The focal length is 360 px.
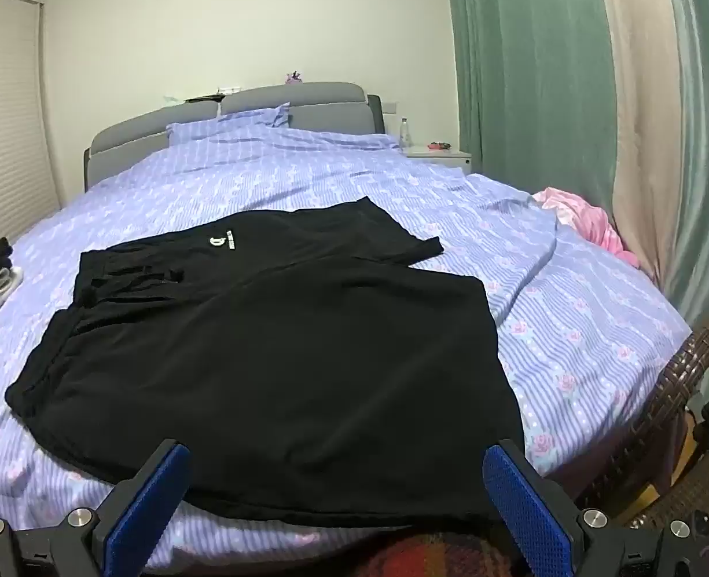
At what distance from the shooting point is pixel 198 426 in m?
0.240

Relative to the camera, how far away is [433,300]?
0.354m

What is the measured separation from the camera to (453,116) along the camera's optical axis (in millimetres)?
2221

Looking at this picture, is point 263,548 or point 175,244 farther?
point 175,244

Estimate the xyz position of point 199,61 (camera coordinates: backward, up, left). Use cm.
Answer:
(-180.8, 150.6, 95.2)

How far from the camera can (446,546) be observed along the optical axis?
0.204m

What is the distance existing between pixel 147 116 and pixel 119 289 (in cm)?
200.9

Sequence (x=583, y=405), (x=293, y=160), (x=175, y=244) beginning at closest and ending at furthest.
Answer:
(x=583, y=405) < (x=175, y=244) < (x=293, y=160)

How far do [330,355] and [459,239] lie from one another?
29.8 cm

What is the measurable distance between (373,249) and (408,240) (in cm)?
7.8

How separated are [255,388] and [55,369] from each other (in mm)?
238

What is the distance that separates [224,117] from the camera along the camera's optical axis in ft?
5.775

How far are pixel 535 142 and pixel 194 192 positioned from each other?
1.451m

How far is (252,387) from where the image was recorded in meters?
0.278

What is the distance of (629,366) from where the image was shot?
280 millimetres

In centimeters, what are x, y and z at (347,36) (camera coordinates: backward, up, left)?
(-189.0, 163.6, 2.1)

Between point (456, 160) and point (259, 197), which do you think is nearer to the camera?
point (259, 197)

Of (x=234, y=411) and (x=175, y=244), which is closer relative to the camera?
(x=234, y=411)

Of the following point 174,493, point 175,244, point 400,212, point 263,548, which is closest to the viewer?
point 174,493

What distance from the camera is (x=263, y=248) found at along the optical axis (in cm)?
50.2

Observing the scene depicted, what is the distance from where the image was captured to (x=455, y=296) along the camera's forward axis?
356 millimetres

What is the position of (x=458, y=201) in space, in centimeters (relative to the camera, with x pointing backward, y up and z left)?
(-66.5, 17.3, -20.1)

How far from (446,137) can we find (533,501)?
2.572 meters
